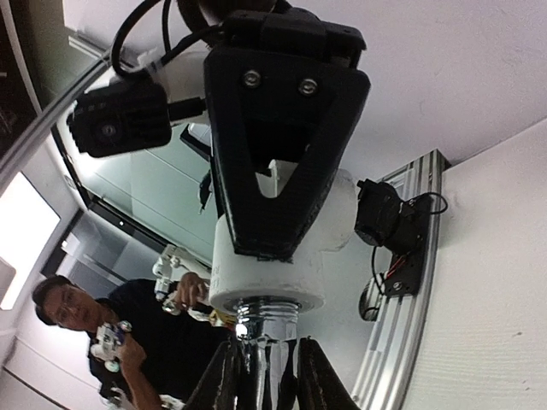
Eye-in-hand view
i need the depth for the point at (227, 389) About 6.5 cm
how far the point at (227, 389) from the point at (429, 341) About 39.4 cm
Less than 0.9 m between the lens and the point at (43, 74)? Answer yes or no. No
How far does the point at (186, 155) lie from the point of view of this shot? About 165.3 cm
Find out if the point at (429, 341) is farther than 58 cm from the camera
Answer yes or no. No
